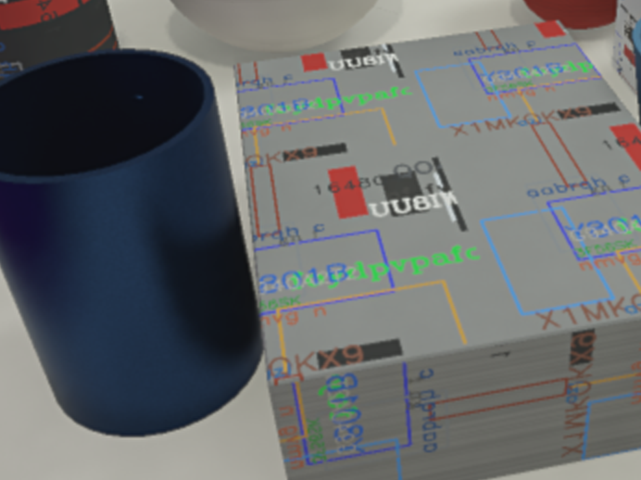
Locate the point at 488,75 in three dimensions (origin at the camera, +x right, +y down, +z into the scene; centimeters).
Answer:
(7.1, -6.9, 38.1)

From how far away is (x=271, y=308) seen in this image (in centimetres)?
28.2

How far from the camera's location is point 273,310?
282mm

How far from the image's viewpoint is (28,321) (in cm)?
31.3

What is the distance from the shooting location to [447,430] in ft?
0.920

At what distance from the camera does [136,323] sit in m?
0.298

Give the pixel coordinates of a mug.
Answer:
[121, 238]

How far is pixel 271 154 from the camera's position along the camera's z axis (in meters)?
0.350

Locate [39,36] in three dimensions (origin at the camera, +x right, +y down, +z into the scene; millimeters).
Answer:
(-137, -100, 461)

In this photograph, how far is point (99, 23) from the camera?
485mm

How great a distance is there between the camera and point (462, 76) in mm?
382
